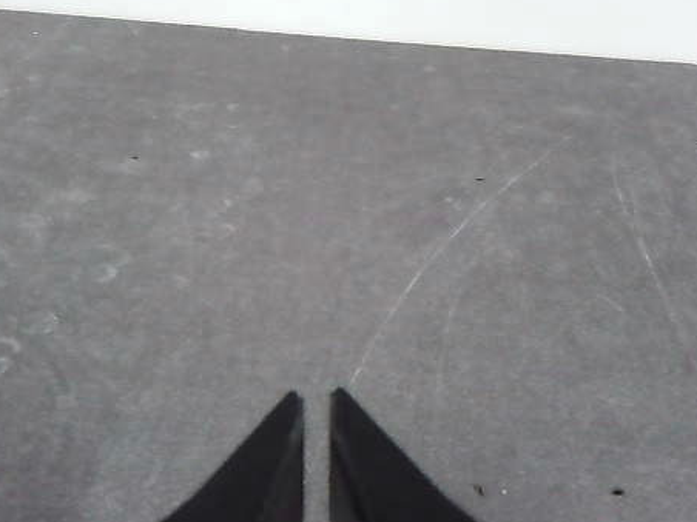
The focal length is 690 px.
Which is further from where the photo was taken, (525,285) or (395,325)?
(525,285)

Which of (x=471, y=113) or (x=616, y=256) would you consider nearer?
(x=616, y=256)

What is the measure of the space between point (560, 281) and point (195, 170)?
0.227 metres

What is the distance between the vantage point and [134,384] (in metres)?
0.280

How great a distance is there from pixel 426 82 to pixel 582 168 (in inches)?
6.79

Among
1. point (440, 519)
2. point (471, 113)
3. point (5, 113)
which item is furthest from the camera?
point (471, 113)

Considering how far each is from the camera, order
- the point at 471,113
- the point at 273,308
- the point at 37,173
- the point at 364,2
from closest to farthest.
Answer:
1. the point at 273,308
2. the point at 37,173
3. the point at 471,113
4. the point at 364,2

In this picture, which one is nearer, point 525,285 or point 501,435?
point 501,435

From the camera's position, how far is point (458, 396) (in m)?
0.299

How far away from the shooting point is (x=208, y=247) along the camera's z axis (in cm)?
36.7

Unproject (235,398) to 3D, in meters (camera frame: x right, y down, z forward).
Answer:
(-0.046, 0.056, 0.281)

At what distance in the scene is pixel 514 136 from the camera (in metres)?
0.536

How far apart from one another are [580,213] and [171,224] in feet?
0.829

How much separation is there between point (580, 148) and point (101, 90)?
364 millimetres

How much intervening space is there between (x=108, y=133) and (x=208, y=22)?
0.262 metres

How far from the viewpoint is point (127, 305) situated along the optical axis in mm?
319

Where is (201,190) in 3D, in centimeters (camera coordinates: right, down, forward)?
(-8.9, -4.3, 41.3)

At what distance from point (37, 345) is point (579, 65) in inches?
23.22

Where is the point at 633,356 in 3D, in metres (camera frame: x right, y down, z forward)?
(0.133, 0.045, 0.336)

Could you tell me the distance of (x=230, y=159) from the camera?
452 millimetres

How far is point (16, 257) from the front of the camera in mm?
338

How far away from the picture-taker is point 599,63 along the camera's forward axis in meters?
0.710

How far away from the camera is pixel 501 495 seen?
26.1 centimetres
